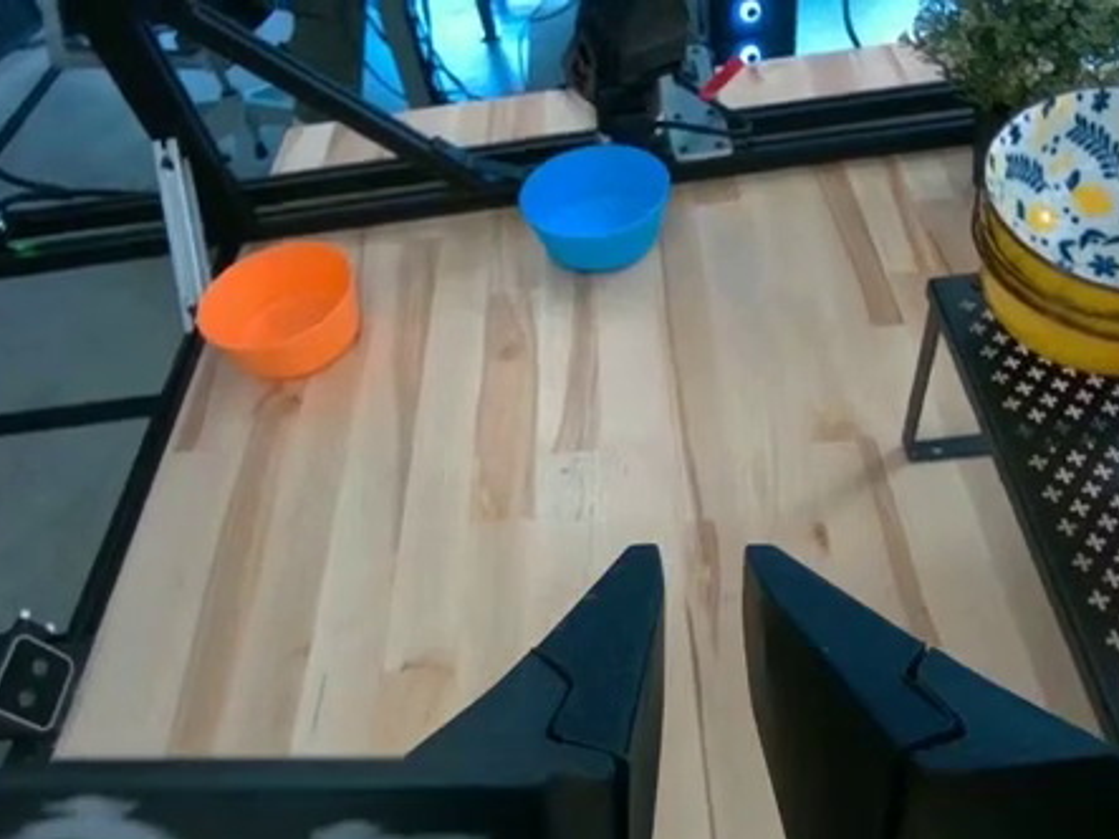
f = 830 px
Grasp planning: width of the blue bowl at pixel [592, 198], in inches?
4.4
In this picture, how far from the camera is the orange bowl at pixel [279, 312], in inches?
25.5
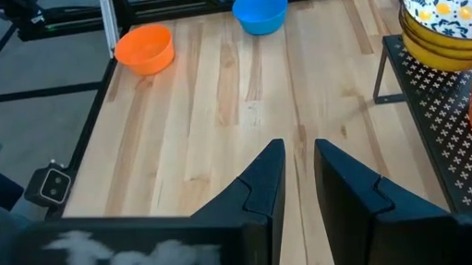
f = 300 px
Grasp planning: width of the orange bowl at pixel [144, 50], in inches?
4.6
In this picture, how far from the camera is the cream patterned mini bowl at pixel [466, 5], in inches?
13.9
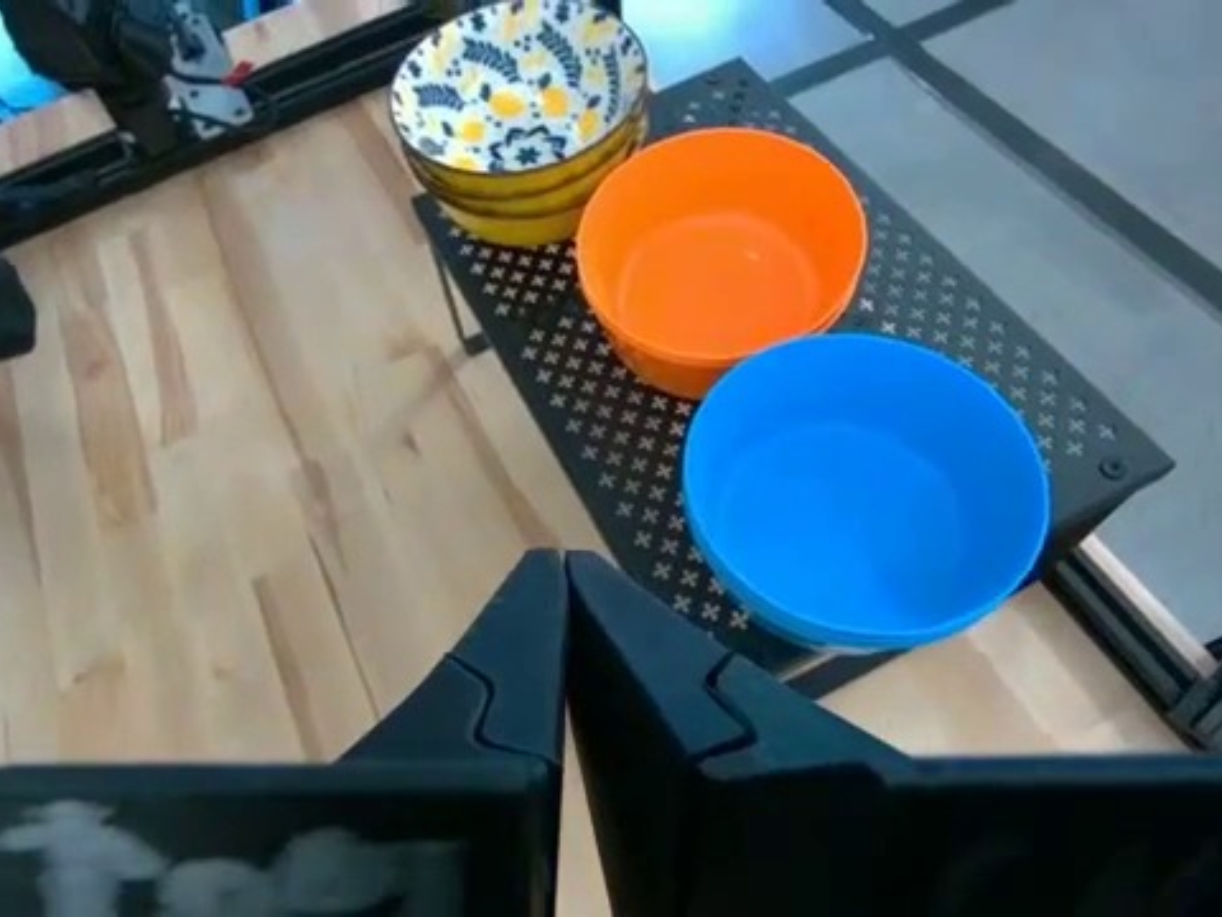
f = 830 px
In this picture, how far from the camera is the cream patterned mini bowl at pixel [518, 87], in inches?
16.9
